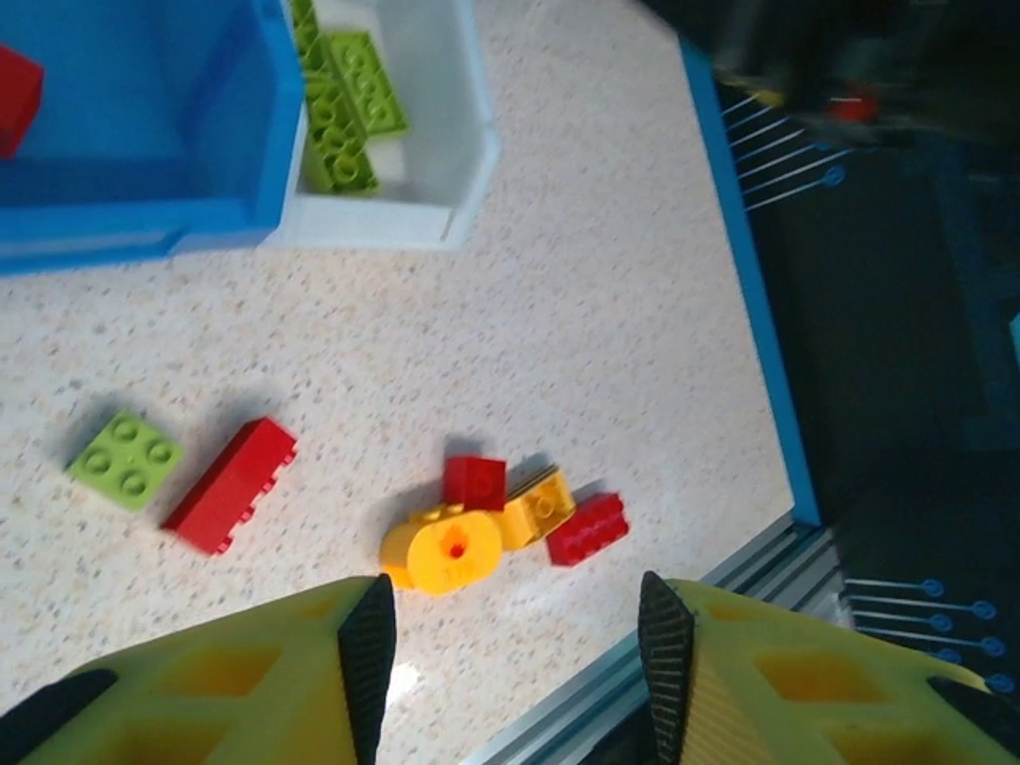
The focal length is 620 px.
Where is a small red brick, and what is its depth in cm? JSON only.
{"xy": [474, 480], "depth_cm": 36.6}
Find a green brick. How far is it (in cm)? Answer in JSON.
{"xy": [126, 459], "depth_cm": 25.9}
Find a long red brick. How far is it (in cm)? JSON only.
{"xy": [231, 483], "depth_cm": 27.3}
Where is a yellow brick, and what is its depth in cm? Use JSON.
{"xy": [541, 502], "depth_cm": 39.8}
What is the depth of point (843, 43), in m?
0.143
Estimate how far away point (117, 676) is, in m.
0.061
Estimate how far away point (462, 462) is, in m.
0.367
